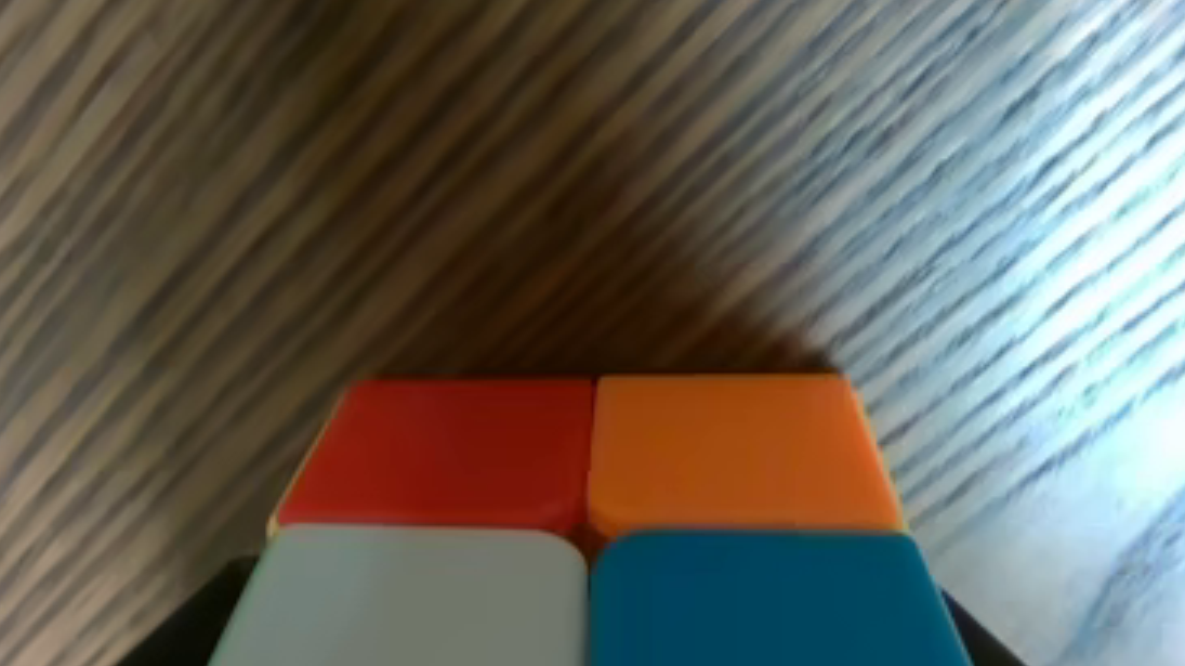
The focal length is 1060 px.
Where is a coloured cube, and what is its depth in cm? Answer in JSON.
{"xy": [725, 449], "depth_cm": 9.1}
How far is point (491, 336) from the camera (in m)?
0.10
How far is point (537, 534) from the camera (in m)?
0.08
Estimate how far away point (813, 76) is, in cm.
9.3
